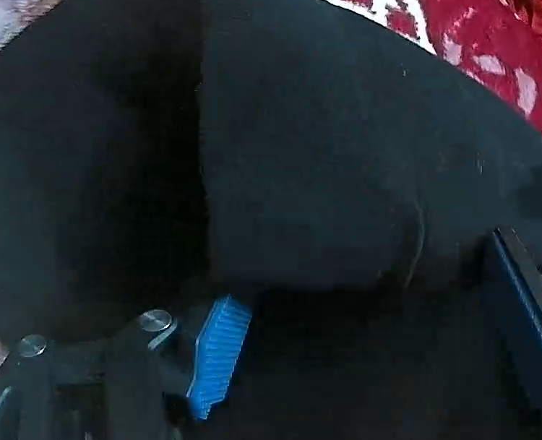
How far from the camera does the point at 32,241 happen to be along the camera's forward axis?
0.366ft

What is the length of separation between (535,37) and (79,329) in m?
0.302

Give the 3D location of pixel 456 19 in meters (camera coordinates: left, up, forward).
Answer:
(-0.100, 0.110, 0.211)

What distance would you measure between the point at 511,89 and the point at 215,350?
201 millimetres

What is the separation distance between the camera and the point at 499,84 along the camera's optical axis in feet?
0.657

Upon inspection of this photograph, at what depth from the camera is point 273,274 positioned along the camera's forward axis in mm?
103

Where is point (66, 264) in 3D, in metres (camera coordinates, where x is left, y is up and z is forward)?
(0.057, -0.014, 0.115)

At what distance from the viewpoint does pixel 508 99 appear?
0.657ft

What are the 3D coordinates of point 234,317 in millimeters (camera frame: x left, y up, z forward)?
(9, -23, 104)

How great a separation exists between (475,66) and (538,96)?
0.200 feet

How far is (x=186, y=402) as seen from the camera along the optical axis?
0.078 m

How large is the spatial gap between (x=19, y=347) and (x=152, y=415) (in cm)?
3.9

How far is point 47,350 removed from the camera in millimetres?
86

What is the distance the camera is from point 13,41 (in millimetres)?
109

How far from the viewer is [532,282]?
9.1cm

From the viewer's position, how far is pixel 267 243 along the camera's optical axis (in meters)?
0.103
